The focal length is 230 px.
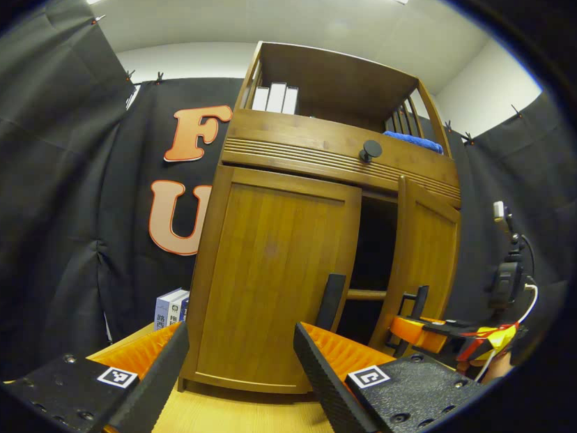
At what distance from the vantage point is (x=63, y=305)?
1.347 feet

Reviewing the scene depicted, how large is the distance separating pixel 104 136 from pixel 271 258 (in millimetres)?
851

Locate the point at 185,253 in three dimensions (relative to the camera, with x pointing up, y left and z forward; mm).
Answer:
(-159, 379, 758)

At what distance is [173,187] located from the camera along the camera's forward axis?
75.7cm

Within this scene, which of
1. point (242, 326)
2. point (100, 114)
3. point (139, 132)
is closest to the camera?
point (242, 326)

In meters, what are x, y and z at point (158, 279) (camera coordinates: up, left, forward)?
(-0.290, 0.500, 0.737)

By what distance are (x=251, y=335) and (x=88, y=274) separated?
710 mm

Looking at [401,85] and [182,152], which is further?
[182,152]

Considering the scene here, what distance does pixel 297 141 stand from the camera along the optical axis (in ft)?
1.30

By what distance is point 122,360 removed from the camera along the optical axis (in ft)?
0.22

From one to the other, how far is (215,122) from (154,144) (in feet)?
0.92

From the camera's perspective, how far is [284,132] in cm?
39.9

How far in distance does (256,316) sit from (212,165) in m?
0.65

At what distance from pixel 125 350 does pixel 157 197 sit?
0.80 metres

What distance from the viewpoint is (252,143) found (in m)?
0.39

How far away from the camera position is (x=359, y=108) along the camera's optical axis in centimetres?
77.8

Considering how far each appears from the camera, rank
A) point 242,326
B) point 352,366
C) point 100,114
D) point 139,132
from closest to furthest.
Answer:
1. point 352,366
2. point 242,326
3. point 100,114
4. point 139,132

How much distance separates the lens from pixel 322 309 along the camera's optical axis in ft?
1.11

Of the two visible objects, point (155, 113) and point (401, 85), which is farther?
point (155, 113)

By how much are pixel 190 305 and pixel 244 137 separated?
1.200ft

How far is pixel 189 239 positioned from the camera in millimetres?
760

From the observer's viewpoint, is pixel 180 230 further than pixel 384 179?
Yes

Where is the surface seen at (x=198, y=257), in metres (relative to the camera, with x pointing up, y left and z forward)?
(-0.080, 0.148, 0.347)
